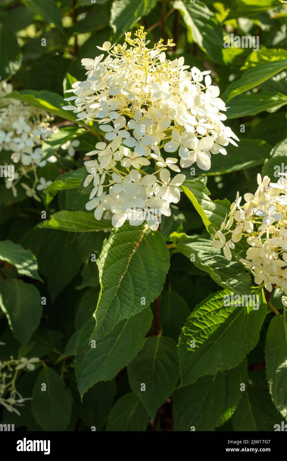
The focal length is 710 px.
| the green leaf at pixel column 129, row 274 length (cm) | 11 |
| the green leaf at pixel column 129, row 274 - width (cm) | 6 |
